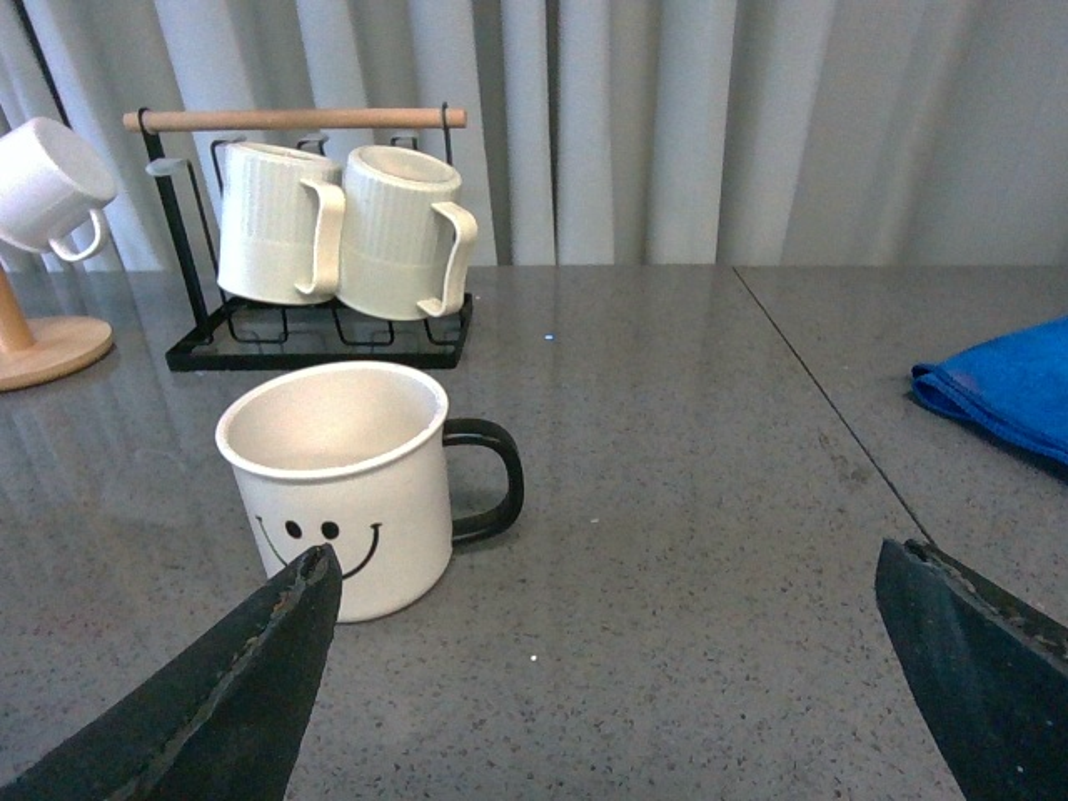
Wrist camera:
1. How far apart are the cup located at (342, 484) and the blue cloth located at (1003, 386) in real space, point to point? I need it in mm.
Roughly 416 millimeters.
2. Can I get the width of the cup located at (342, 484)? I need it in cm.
Roughly 11.5 centimeters.
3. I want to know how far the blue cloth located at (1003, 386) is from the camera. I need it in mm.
Roughly 425 millimeters.
